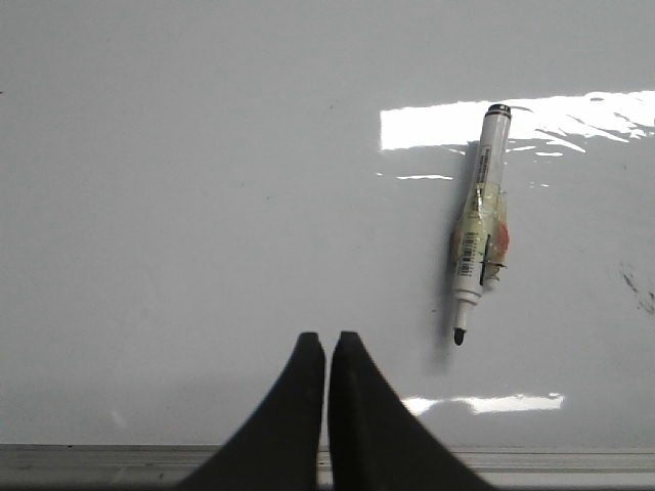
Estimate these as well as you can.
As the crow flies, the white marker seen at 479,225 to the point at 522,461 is 4.5 in.
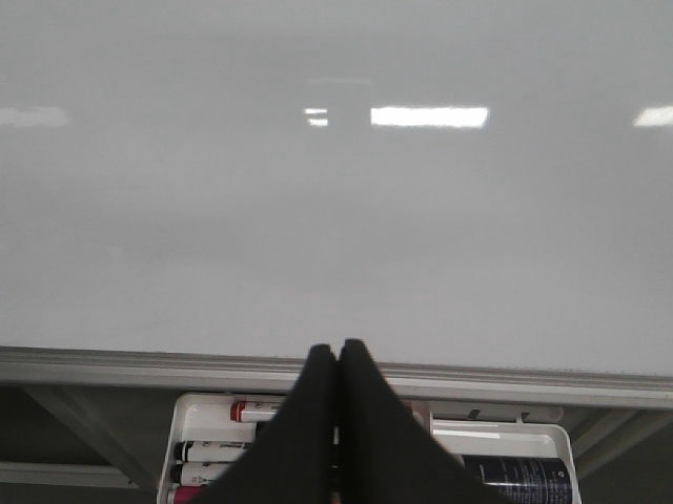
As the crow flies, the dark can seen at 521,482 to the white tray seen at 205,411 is 10.1 in.
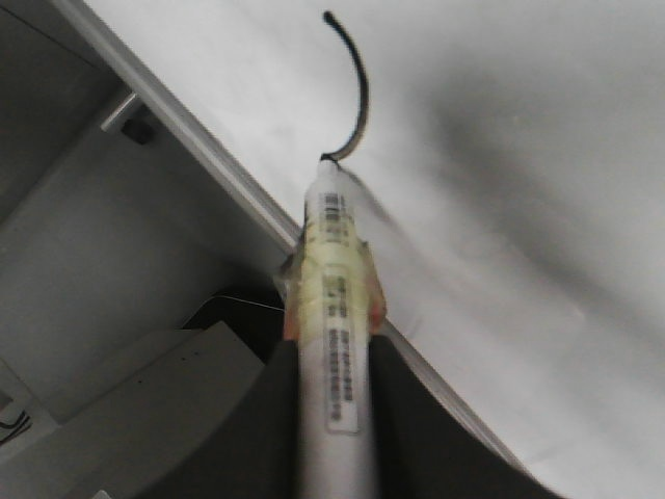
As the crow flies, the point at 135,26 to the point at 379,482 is 7.6 in.
